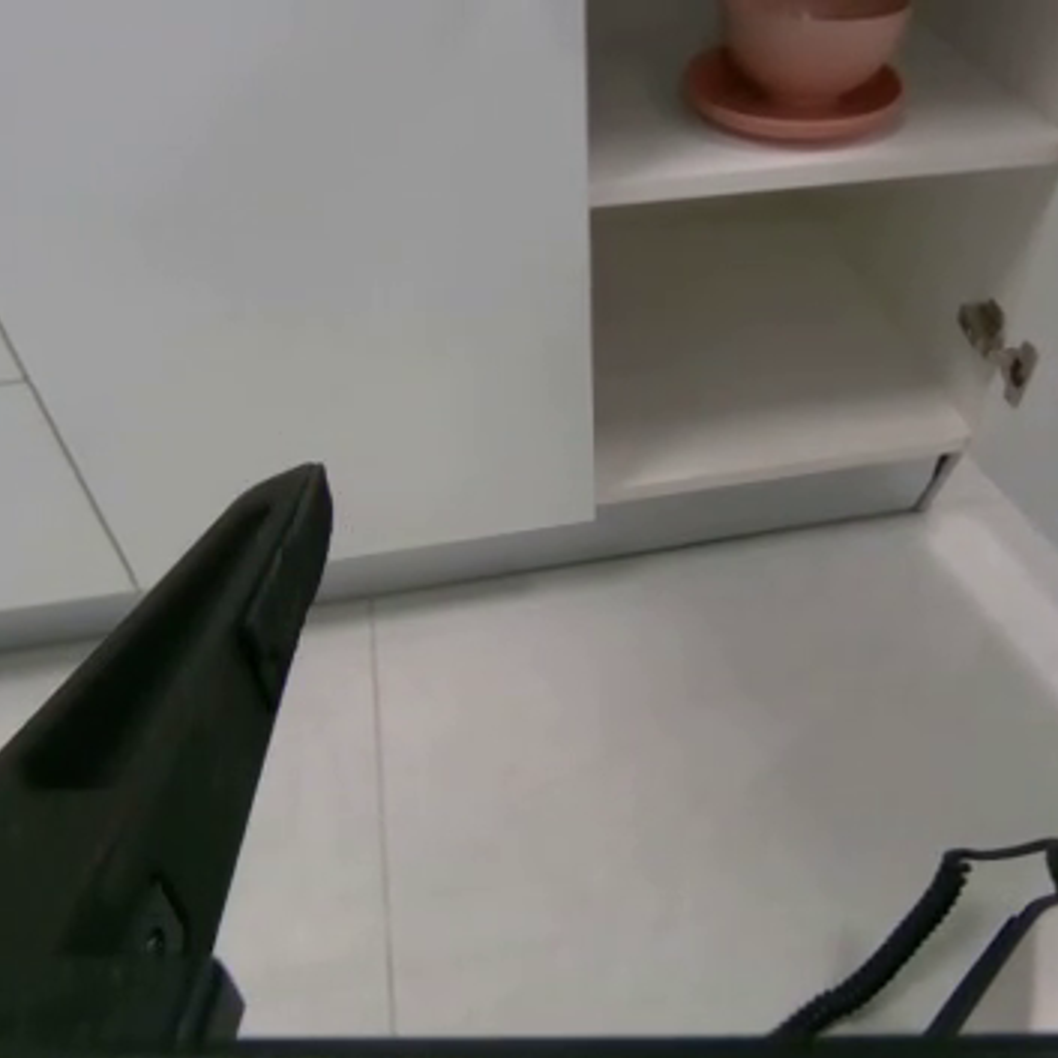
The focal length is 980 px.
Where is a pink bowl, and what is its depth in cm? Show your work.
Location: (810, 46)
Edges: (732, 53), (891, 53)
Span in pixels = 891 − 732 = 159 px
Real span ≈ 11.4 cm
Distance from the camera = focal length × real span ÷ span in pixels = 980 × 11.4 ÷ 159 = 70.3 cm
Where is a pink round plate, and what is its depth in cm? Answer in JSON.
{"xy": [723, 94], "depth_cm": 71.9}
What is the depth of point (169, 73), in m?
0.529
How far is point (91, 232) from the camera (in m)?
0.577
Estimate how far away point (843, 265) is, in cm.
105.8
